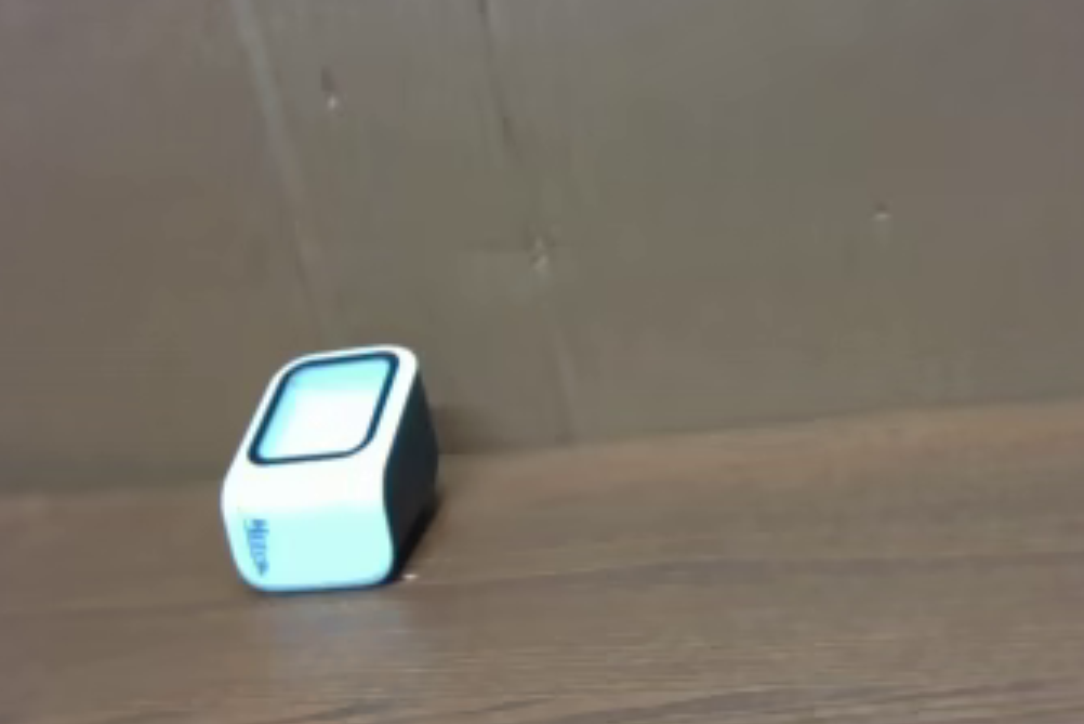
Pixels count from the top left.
- the scanner, width
- 109mm
- Depth to the scanner, please.
- 525mm
